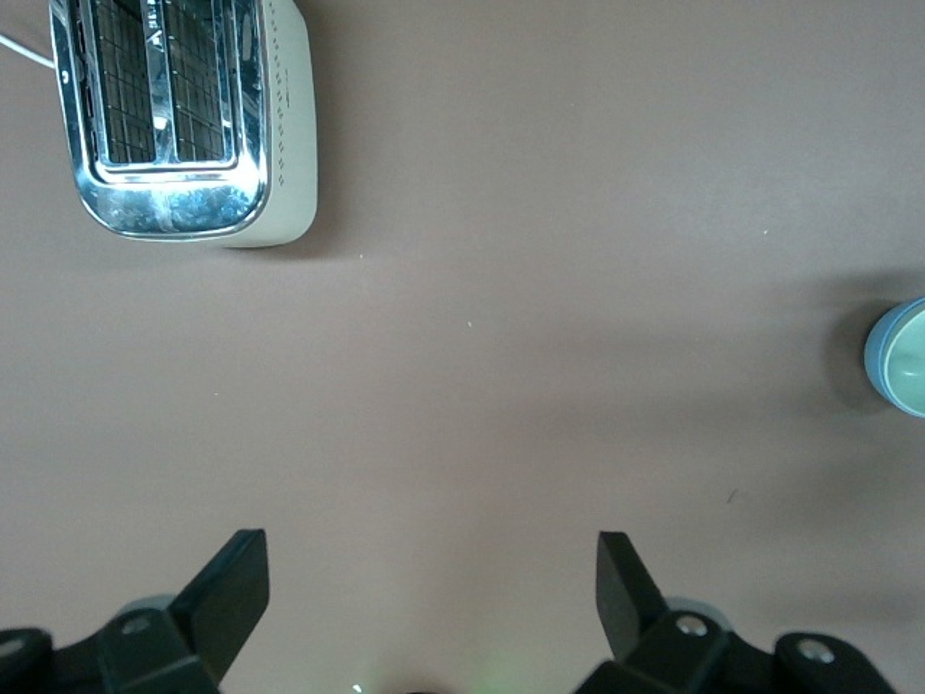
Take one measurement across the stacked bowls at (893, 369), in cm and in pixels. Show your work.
Physical span ≈ 10.4 cm
Endpoints: (893, 308), (893, 405)
Span in pixels = 405 - 308 = 97 px
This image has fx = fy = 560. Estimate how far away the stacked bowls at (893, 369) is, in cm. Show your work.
Depth = focal length · physical span / span in pixels = 560 · 10.4 / 97 = 60.0 cm
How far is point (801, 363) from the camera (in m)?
0.638
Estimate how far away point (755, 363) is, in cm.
63.7
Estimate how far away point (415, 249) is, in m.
0.609
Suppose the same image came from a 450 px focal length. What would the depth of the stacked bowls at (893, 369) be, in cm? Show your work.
Depth = focal length · physical span / span in pixels = 450 · 10.4 / 97 = 48.2 cm
